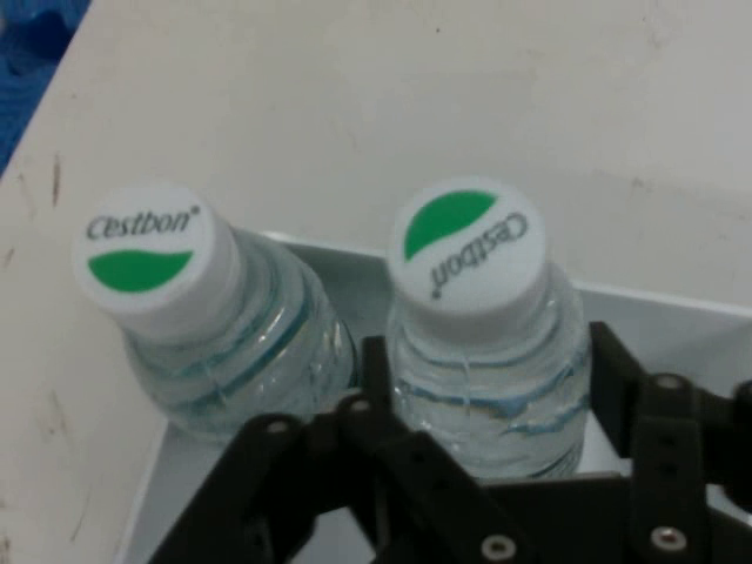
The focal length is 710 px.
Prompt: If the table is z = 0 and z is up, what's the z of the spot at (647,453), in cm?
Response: 20.2

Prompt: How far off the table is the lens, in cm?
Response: 31.9

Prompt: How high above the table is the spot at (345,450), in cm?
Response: 18.1

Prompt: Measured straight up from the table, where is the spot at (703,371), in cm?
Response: 3.5

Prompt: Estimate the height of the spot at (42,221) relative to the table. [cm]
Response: 0.0

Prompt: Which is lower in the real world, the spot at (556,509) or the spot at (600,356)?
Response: spot at (600,356)

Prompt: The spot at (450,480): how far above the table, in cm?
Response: 21.0

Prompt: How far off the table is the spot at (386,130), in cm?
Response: 0.0

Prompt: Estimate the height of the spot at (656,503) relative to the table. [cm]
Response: 21.2

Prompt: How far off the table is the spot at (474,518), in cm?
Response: 21.6

